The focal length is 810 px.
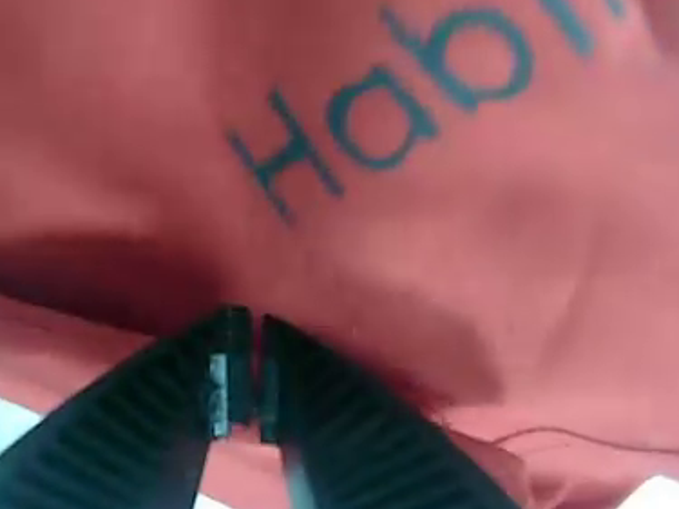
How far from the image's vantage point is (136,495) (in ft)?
0.301

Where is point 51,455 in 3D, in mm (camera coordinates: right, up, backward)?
(-34, -23, -95)

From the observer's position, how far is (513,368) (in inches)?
6.12

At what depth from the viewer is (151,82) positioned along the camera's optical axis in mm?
128

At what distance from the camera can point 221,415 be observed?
0.409 feet

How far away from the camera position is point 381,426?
107 millimetres

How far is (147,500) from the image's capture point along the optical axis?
9.1cm

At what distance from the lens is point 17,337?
0.146 m

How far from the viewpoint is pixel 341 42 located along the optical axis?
0.399 ft

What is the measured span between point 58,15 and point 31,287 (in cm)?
5.2

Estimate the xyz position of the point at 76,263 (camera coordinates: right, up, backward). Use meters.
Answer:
(-0.048, -0.002, -0.146)

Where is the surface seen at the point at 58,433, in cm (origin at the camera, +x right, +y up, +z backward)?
(-3.4, -2.2, -9.9)

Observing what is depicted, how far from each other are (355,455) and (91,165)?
6.8 centimetres

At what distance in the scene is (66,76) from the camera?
127 mm
